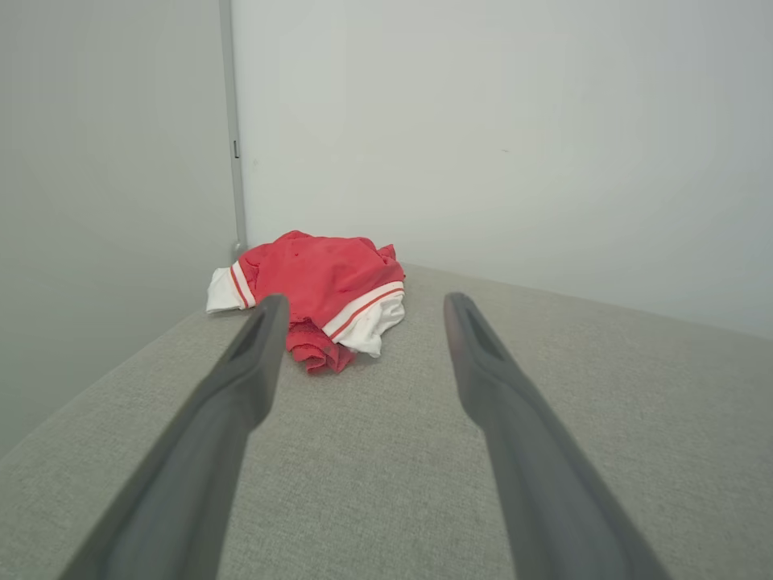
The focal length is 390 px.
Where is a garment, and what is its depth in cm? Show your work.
Pixel: (337, 276)
Edge pixels: (207, 292), (403, 311)
Span in the image = sqrt((403 - 207)**2 + (311 - 292)**2) = 197 px
Actual span ~ 21.4 cm
Depth = focal length * actual span / span in the image = 390 * 21.4 / 197 = 42.4 cm
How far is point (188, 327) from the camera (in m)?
0.41
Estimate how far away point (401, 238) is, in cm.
79.6
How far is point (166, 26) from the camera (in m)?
0.61
